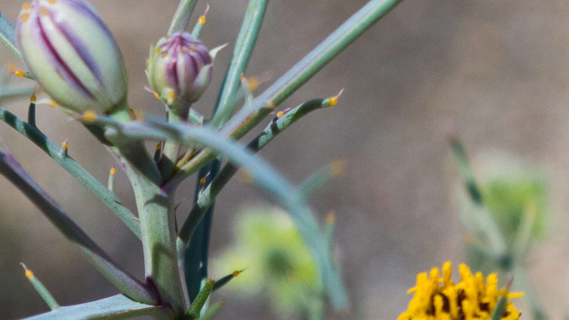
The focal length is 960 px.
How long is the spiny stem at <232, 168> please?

0.016 meters

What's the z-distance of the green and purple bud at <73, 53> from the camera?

0.066 meters

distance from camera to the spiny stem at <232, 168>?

0.074 meters

